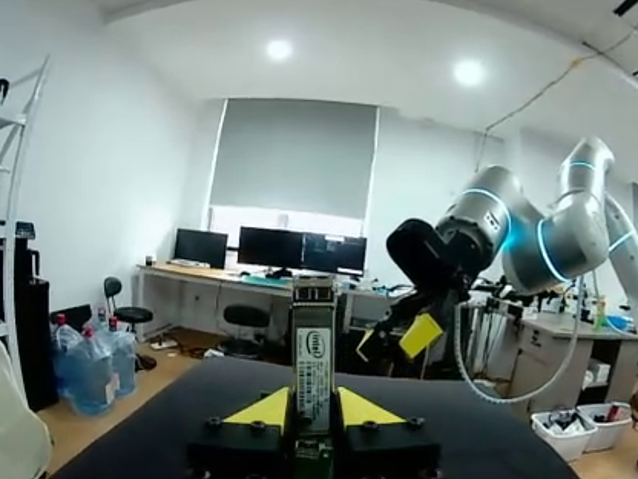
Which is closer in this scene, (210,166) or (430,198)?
(430,198)

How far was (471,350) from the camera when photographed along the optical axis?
7.969 ft

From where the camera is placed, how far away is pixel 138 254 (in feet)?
8.64

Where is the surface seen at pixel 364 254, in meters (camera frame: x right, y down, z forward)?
(0.411, 0.130, 2.918)

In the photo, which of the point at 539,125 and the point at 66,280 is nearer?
the point at 66,280

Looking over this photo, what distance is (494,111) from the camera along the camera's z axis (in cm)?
264.1

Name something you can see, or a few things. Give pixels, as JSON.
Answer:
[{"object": "slim silver optical module", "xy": [315, 336]}]

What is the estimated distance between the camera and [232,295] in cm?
309.8

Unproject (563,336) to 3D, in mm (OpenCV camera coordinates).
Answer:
(1458, 534, 1443)

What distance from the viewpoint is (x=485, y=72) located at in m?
2.08

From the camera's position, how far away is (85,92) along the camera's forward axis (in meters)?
1.70

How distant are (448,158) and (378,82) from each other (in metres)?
1.09

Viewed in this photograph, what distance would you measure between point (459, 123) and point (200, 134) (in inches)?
112.95

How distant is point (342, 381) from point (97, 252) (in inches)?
90.64

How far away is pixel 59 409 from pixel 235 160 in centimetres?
283.8

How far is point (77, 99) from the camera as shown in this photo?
164.1 centimetres

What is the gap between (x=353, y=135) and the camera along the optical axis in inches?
125.57

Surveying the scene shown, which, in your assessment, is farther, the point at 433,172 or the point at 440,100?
the point at 433,172
